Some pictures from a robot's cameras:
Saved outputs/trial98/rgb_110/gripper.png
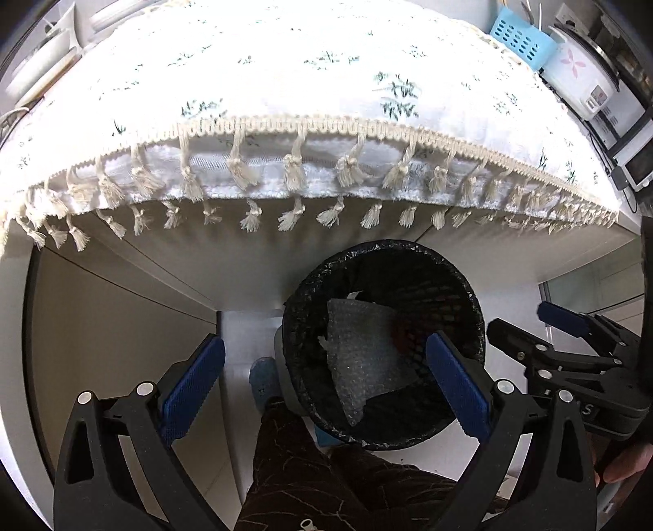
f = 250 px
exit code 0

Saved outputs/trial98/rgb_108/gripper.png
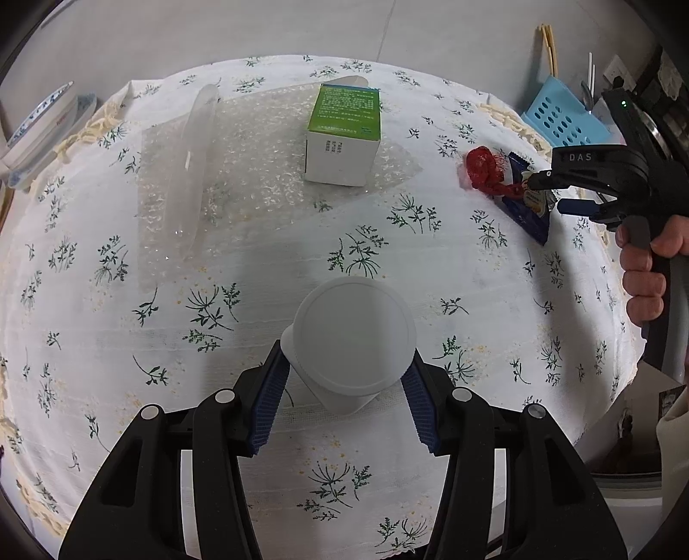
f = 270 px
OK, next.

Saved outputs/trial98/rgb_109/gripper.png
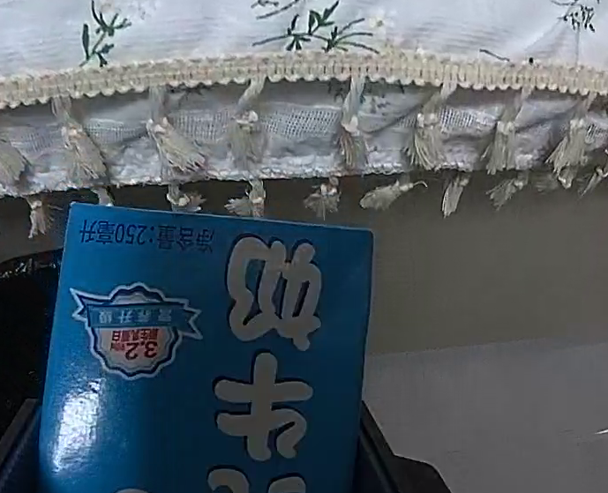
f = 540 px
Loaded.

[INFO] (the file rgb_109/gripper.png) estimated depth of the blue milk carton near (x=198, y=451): 97 millimeters
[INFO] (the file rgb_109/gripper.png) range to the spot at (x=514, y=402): 992 millimeters
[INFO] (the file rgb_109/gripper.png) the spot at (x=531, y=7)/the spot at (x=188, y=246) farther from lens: the spot at (x=531, y=7)
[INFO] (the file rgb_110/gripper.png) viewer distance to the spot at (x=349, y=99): 109 millimeters
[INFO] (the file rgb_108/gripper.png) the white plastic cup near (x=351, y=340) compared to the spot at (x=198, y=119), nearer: the white plastic cup near (x=351, y=340)
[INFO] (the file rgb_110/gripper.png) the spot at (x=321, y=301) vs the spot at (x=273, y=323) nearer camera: the spot at (x=321, y=301)
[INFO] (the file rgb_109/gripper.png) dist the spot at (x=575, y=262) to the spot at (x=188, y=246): 464 millimeters
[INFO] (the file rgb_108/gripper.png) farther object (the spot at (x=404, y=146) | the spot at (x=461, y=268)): the spot at (x=404, y=146)
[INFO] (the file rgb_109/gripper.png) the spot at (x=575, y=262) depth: 472 millimeters
